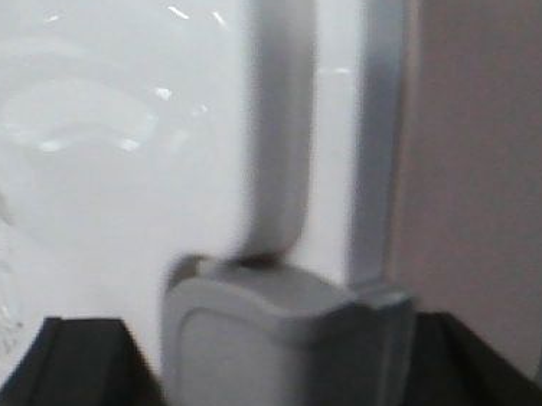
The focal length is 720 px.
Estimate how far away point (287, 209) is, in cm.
9.4
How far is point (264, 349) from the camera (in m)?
0.086
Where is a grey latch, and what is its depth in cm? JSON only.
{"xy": [286, 364], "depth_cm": 8.5}
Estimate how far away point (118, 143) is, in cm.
11.1
